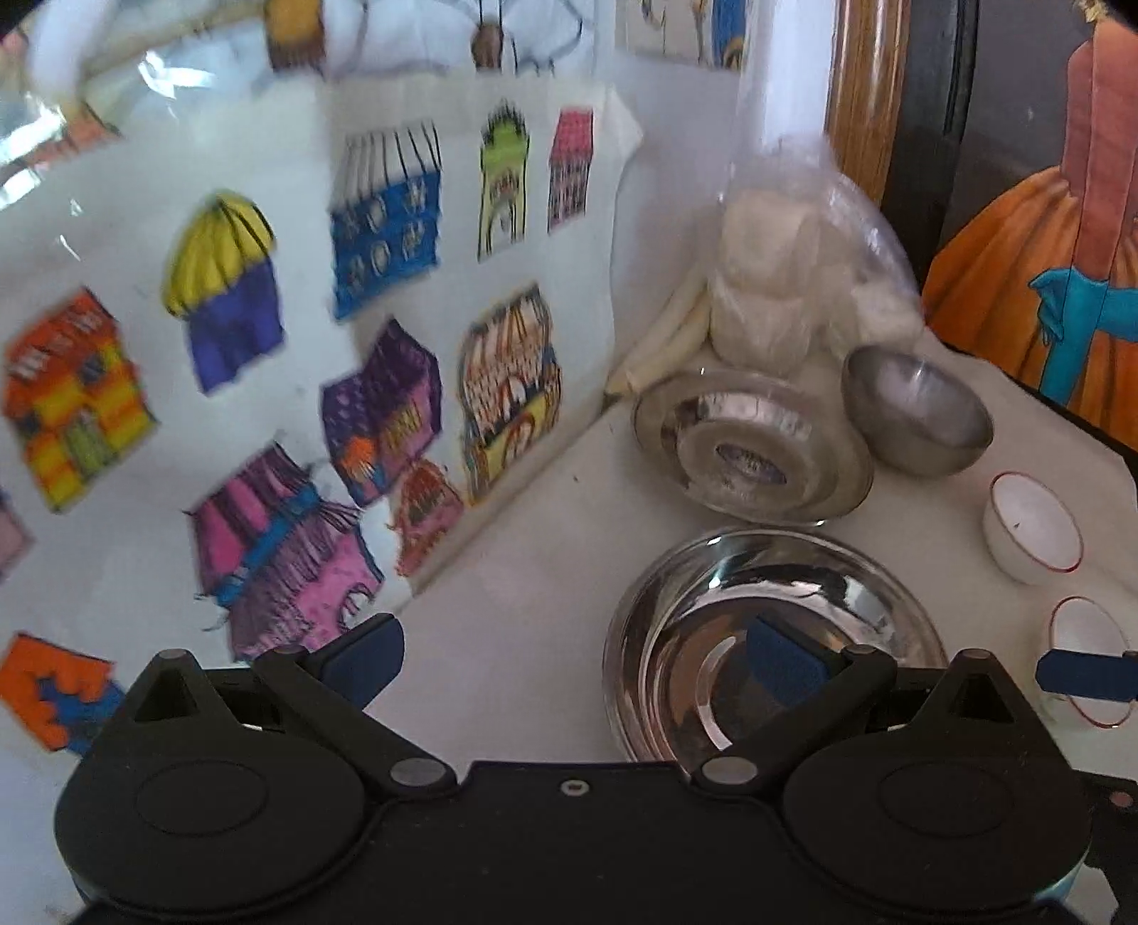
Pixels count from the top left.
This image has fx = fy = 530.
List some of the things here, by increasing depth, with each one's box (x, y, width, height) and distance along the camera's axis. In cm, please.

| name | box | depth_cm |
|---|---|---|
| clear plastic bag | [708, 139, 216, 238] | 32.3 |
| metal bowl | [842, 345, 152, 132] | 34.1 |
| silver metal dish | [634, 370, 239, 155] | 34.3 |

